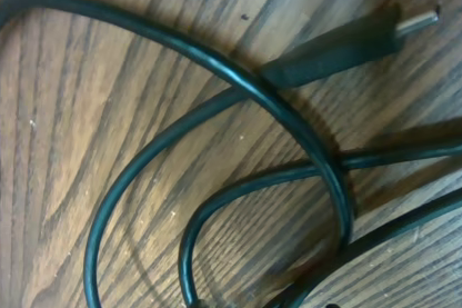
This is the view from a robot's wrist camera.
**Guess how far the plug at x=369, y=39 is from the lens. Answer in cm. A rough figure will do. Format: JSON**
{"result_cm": 7}

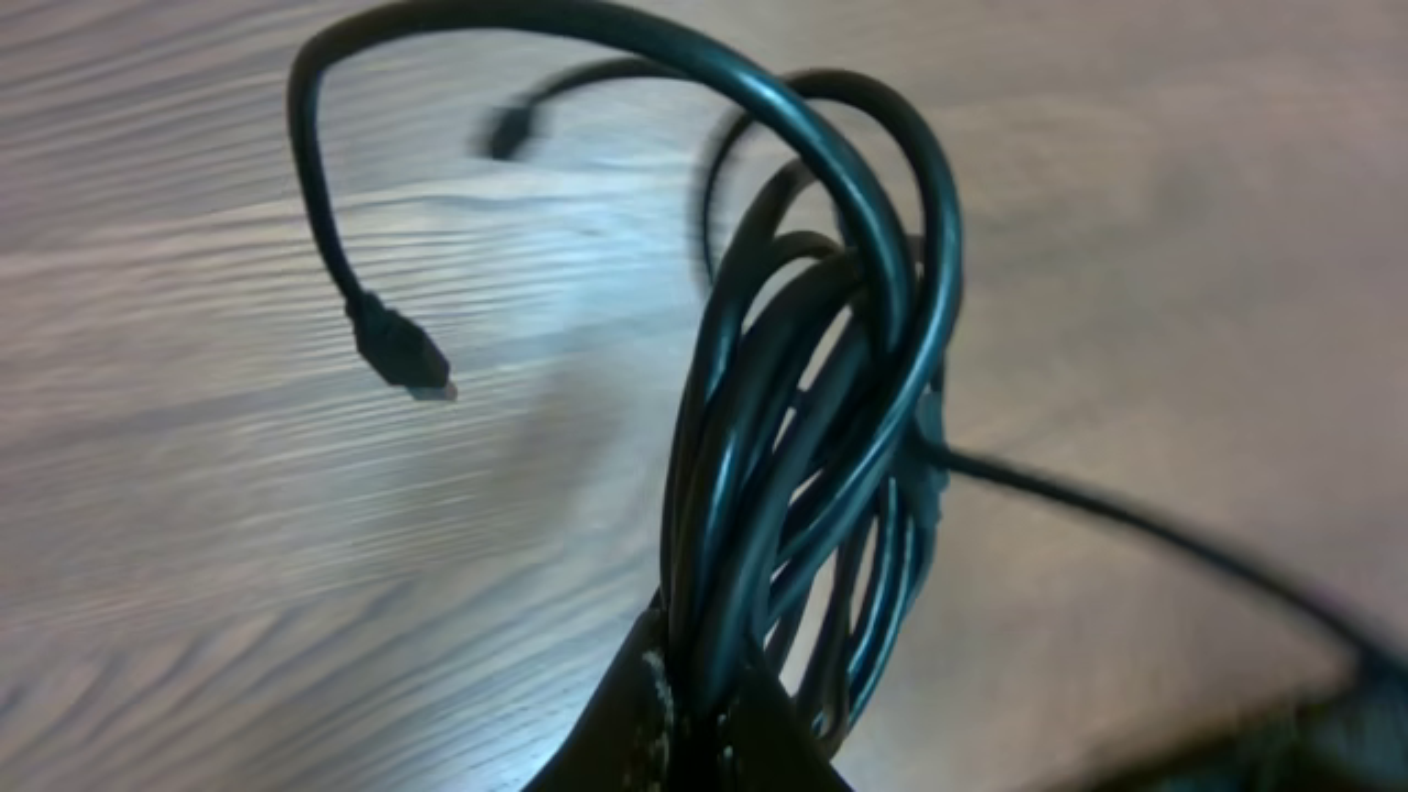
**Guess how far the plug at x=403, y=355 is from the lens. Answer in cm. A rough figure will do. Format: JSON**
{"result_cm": 30}

